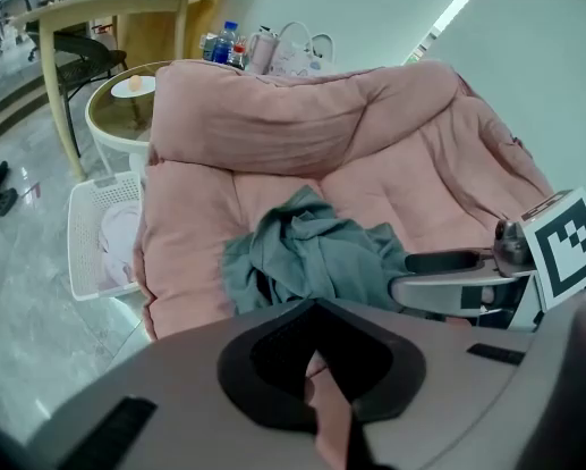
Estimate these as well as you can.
Between point (x=200, y=167) and point (x=209, y=319), the one that lies farther from the camera is point (x=200, y=167).
Of point (x=448, y=238) and point (x=299, y=270), the camera is closer to point (x=299, y=270).
The depth of point (x=293, y=69) is 53.8 cm.
Measured from the camera, point (x=346, y=60) is 54.1 cm away.
